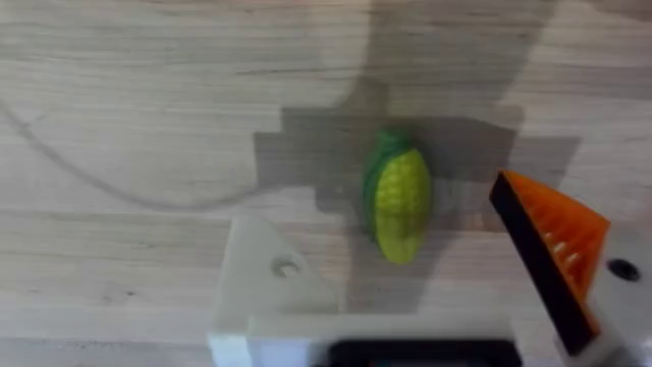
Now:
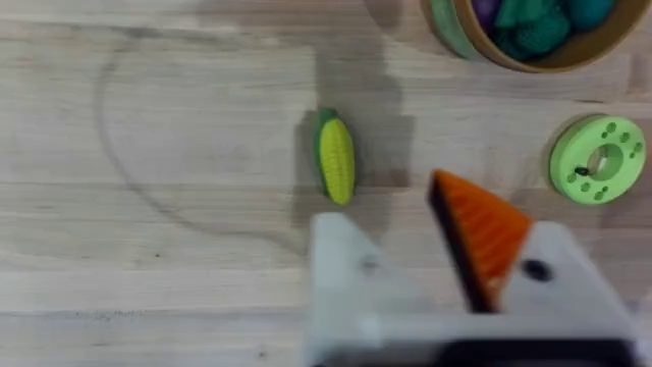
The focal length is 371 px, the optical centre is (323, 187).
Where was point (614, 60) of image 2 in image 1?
out of view
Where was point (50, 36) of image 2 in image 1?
out of view
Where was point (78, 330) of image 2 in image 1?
[43, 352]
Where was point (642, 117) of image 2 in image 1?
out of view
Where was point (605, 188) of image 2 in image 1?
out of view
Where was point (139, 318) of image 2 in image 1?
[115, 344]
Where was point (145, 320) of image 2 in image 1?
[124, 347]
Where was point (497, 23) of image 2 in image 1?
out of view
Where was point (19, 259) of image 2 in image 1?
out of view
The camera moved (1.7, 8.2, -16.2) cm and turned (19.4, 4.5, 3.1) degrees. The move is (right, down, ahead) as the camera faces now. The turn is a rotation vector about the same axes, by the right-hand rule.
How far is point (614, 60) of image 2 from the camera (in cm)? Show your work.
In image 1: out of view, so can't triangulate
Estimated depth ≈ 37.0 cm
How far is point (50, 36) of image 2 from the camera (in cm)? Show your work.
In image 1: out of view, so can't triangulate
Estimated depth ≈ 32.3 cm
